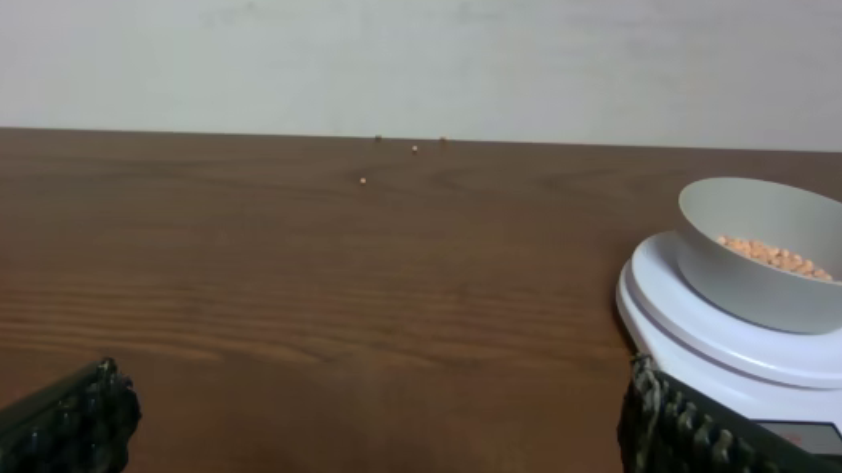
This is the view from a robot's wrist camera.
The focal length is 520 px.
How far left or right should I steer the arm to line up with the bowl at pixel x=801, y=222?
right by 28.0 cm
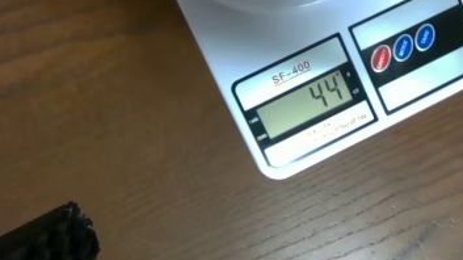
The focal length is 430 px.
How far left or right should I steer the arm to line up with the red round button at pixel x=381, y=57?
right by 4.9 cm
